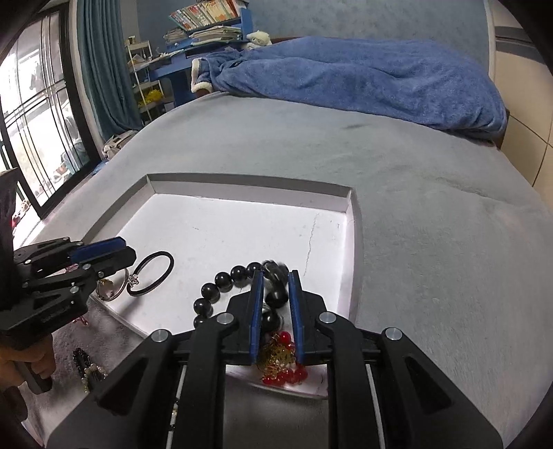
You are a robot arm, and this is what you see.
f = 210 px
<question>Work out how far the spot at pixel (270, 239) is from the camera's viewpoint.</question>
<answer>211 mm.</answer>
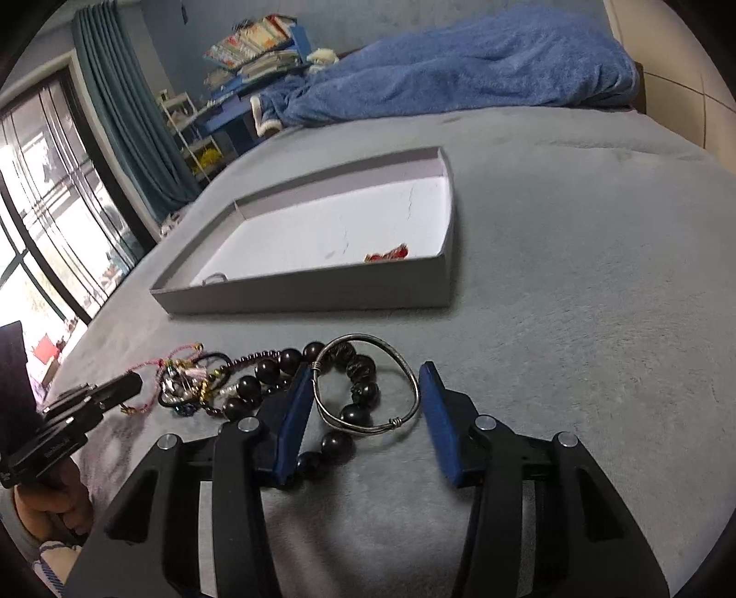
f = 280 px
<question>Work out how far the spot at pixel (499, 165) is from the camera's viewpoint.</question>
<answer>279 mm.</answer>
